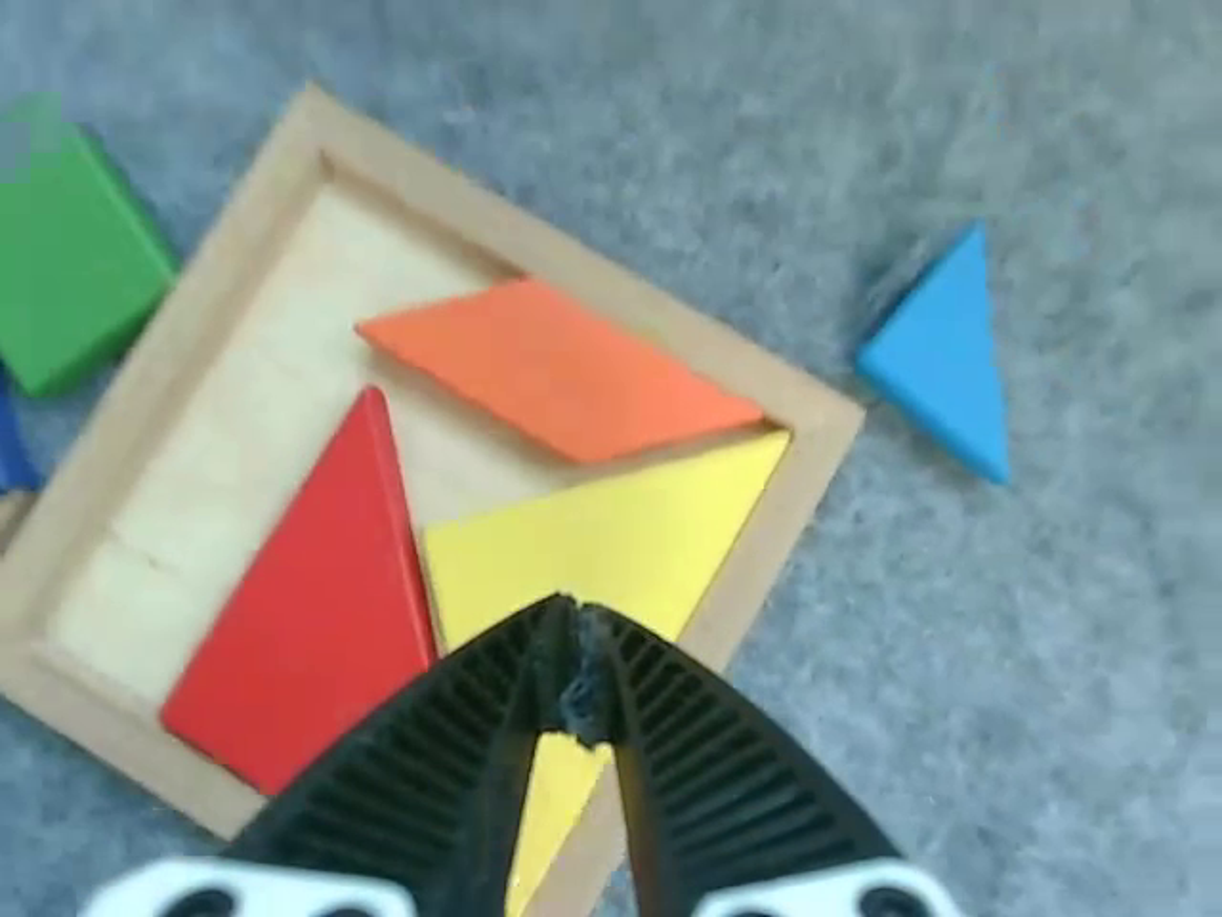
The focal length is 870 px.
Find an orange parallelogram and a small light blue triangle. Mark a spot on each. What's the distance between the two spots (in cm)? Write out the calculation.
Orange parallelogram: pixel (552, 363), depth ≈ 17.7 cm
Small light blue triangle: pixel (942, 354), depth ≈ 17.5 cm
Gap across the image ≈ 7.9 cm
Depth gap = 17.7 - 17.5 = 0.2 cm
Straight-line distance = sqrt(gap across the image^2 + depth gap^2) = sqrt(7.9^2 + 0.2^2) = 7.9 cm
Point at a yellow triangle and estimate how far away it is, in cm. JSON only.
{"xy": [613, 533], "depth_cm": 17.5}
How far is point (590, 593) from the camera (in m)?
0.173
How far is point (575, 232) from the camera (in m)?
0.190
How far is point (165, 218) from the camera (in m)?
0.191
